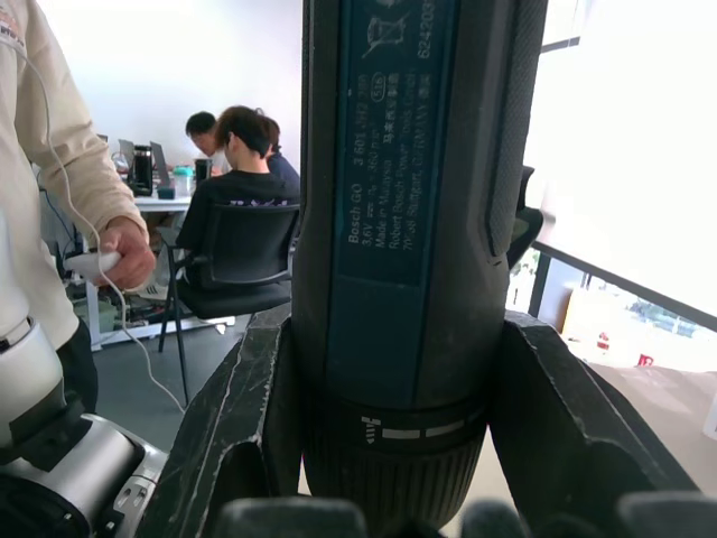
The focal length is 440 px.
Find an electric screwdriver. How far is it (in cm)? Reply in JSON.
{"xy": [419, 84], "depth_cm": 5.8}
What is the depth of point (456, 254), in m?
0.063
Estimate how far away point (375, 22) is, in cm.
5.8
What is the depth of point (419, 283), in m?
0.064
